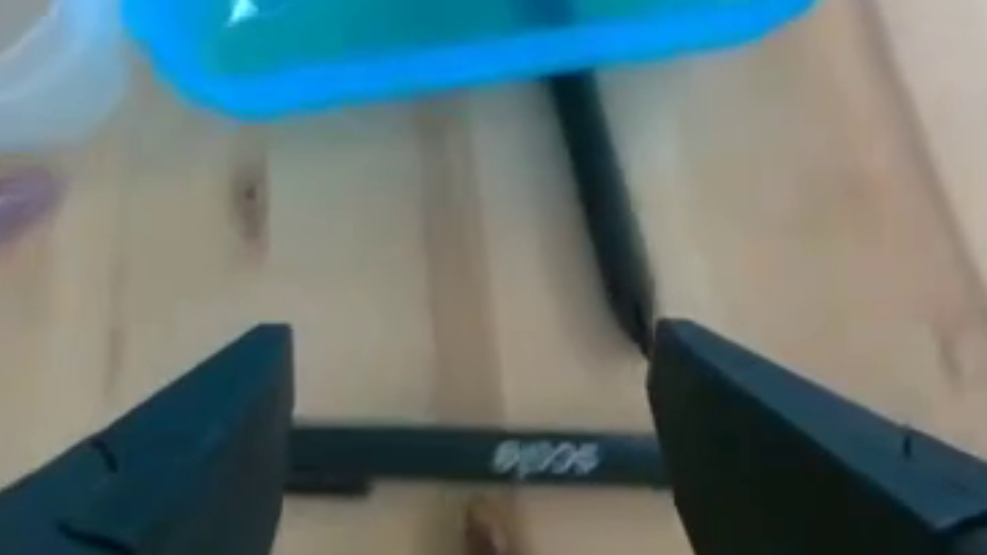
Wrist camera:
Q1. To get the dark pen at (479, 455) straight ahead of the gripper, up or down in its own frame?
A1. down

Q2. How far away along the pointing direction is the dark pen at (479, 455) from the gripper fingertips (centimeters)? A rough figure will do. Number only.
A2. 4

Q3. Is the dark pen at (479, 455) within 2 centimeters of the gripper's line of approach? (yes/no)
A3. no

